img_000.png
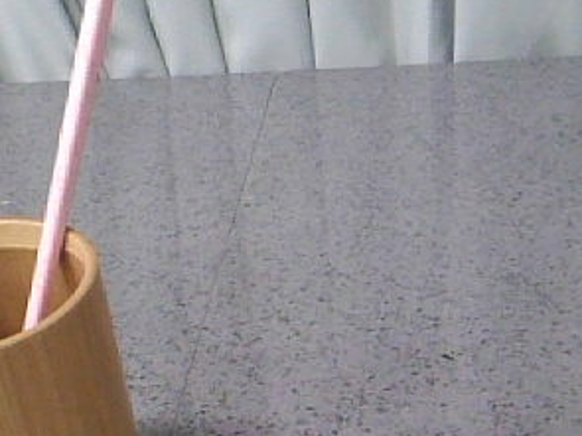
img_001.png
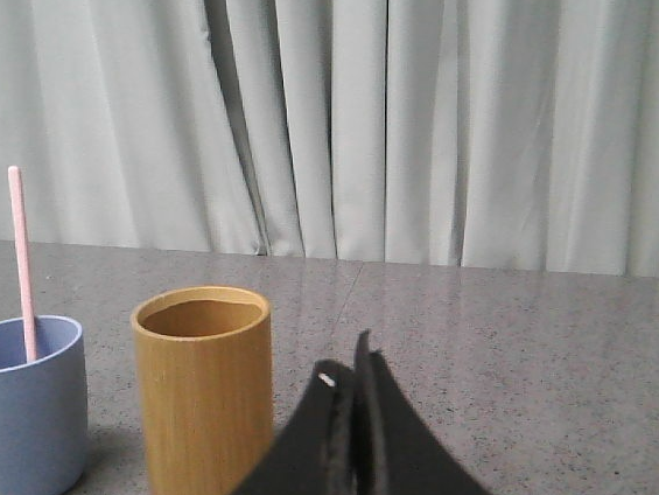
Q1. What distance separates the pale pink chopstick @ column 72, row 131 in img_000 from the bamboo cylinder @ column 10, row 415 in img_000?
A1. 96 mm

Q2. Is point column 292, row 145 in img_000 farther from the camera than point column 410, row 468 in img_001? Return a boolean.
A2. true

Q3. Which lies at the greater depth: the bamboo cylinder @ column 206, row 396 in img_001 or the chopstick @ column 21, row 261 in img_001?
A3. the chopstick

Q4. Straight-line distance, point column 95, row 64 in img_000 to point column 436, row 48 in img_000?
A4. 483 mm

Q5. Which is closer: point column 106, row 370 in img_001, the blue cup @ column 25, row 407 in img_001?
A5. the blue cup @ column 25, row 407 in img_001

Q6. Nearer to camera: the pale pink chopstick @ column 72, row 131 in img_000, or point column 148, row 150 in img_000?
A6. the pale pink chopstick @ column 72, row 131 in img_000

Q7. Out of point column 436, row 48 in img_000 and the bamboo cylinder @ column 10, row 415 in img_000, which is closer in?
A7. the bamboo cylinder @ column 10, row 415 in img_000

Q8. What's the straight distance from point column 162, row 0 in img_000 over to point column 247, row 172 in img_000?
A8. 197 mm

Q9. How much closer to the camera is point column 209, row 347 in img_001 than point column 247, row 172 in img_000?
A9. 323 mm

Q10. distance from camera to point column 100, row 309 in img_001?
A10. 680 mm

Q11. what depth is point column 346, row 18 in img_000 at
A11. 755 mm

